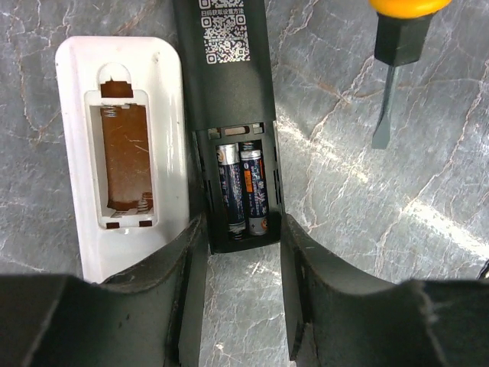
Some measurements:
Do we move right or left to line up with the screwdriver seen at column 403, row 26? Easy: right.
